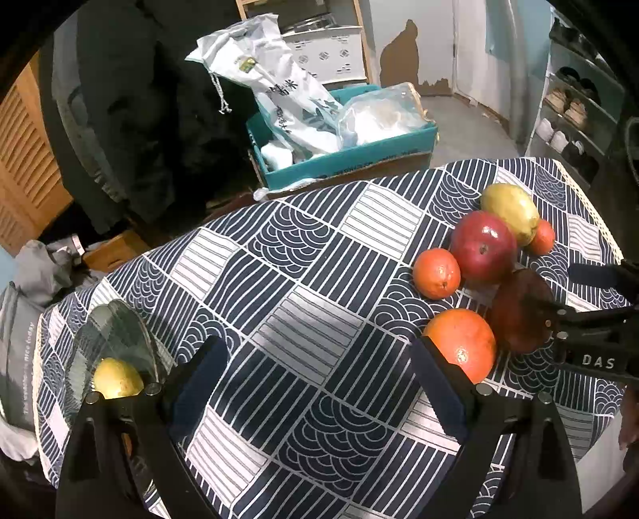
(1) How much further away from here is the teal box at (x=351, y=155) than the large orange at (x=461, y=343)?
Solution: approximately 23.5 centimetres
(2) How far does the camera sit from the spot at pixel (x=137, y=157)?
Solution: approximately 33.8 centimetres
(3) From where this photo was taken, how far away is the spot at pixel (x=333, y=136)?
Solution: approximately 42.4 centimetres
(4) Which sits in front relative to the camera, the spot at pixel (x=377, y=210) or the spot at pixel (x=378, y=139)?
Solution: the spot at pixel (x=377, y=210)
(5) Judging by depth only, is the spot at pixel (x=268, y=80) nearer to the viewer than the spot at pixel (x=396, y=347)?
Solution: no
